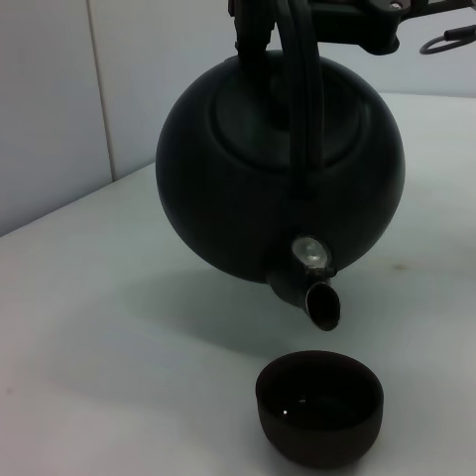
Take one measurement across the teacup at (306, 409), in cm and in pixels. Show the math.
Actual size ≈ 4.8 cm
Edges: (258, 409), (382, 409)
Size in the image = 382 - 258 = 124 px
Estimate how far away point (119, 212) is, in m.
0.499
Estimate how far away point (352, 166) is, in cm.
25.5
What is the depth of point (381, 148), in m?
0.264
